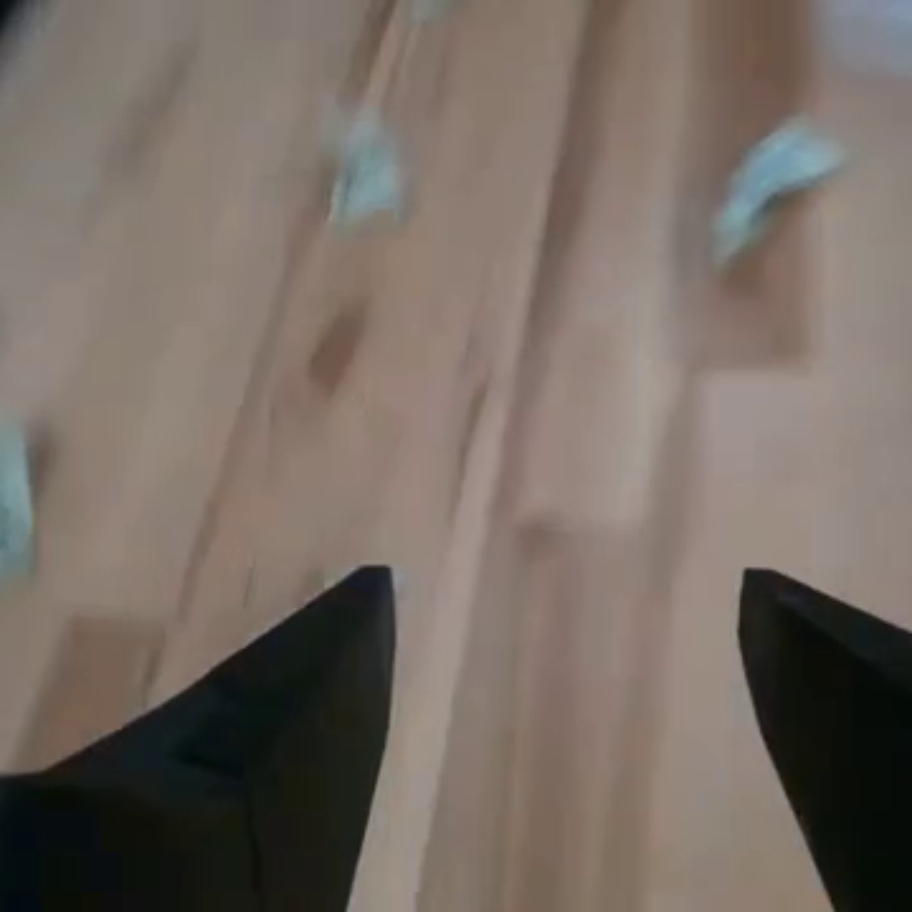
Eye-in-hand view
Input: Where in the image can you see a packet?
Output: [768, 168]
